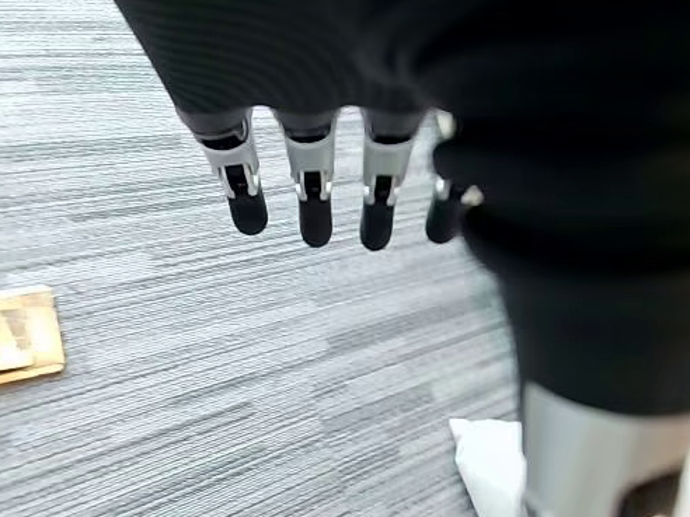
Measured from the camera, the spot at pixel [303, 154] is 5.9 in away.
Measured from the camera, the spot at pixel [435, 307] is 27.5 in away.
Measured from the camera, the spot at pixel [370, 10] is 2.0 in away.
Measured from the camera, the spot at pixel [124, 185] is 23.7 in away.
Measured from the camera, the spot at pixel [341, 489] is 21.4 in away.
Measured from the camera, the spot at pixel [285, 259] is 25.3 in away.
